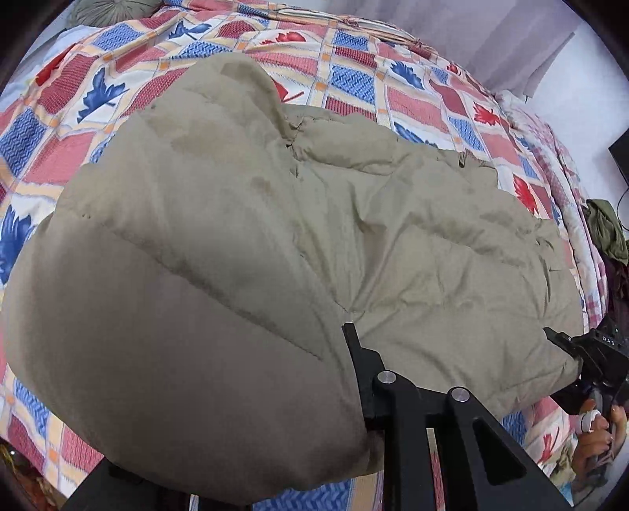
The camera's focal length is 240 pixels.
Prompt: Distance of the bed @ (354, 87) relative to the point at (355, 103)?
A: 20 millimetres
B: 60 millimetres
C: 35 millimetres
D: 12 millimetres
Response: B

Prompt: Compute the depth of the bed @ (354, 87) in camera coordinates.
A: 366 millimetres
B: 615 millimetres
C: 1032 millimetres
Response: A

Prompt: Tell me the distance between the camera and the point at (355, 103).
A: 186 millimetres
B: 352 millimetres
C: 667 millimetres
Response: B

Prompt: If I'm looking through this camera, how far away is the point at (466, 111)?
A: 771 millimetres
B: 466 millimetres
Response: B

Prompt: How far does the camera sit from the point at (329, 92)?
A: 340 millimetres
B: 1662 millimetres
C: 577 millimetres
D: 979 millimetres
Response: A

